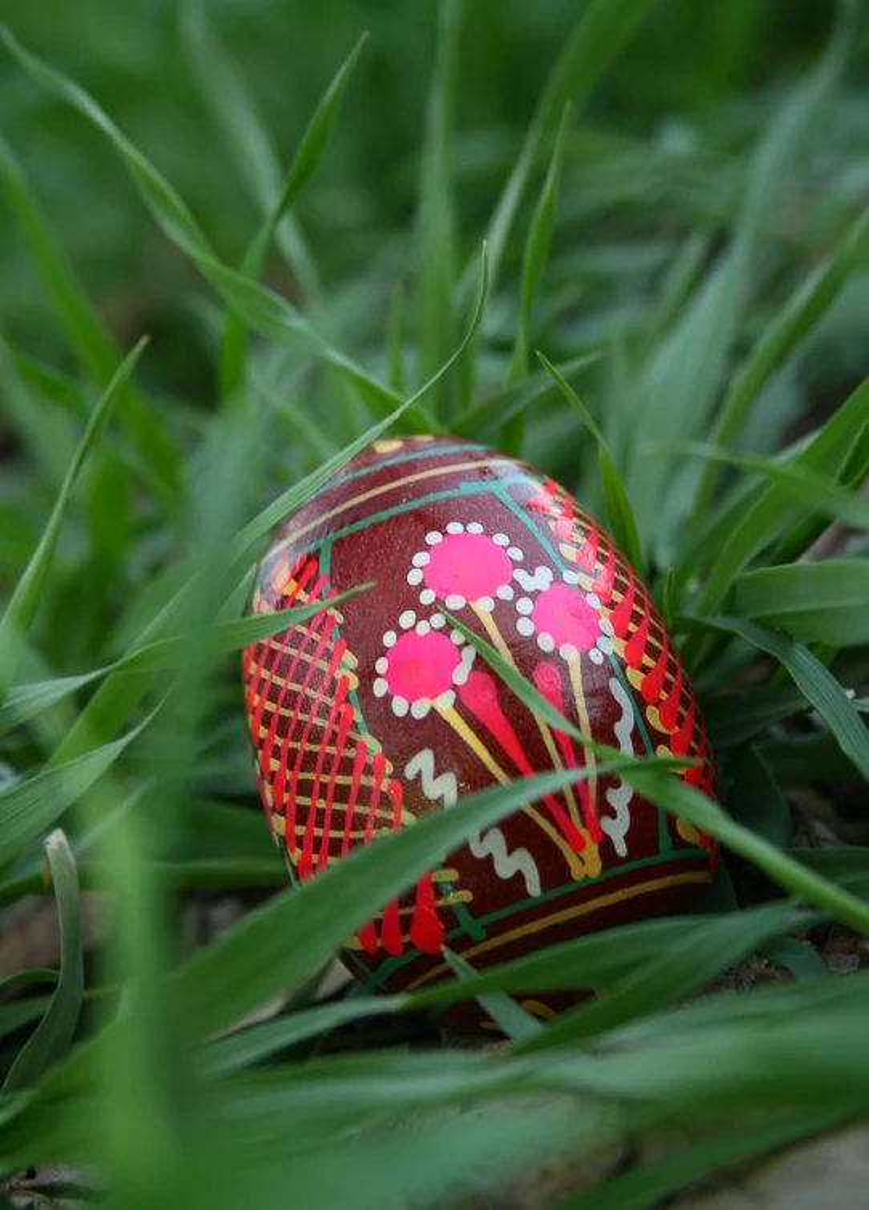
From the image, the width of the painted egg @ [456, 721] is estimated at 4.1 centimetres.
